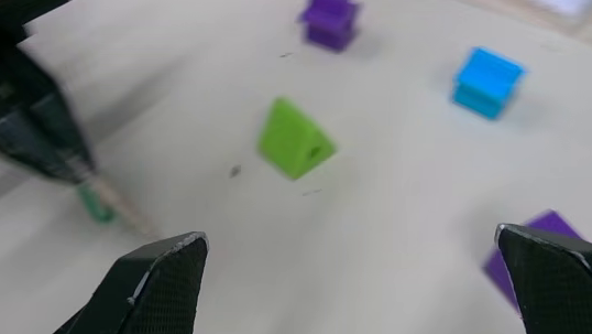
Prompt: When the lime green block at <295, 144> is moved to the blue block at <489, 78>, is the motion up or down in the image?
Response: up

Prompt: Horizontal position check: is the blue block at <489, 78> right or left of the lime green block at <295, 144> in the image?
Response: right

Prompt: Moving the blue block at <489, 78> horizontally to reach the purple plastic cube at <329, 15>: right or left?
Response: left

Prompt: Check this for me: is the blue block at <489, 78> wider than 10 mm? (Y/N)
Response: Y

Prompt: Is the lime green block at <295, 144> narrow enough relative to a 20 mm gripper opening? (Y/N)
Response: N

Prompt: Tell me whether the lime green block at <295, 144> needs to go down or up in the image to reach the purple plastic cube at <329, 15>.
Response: up

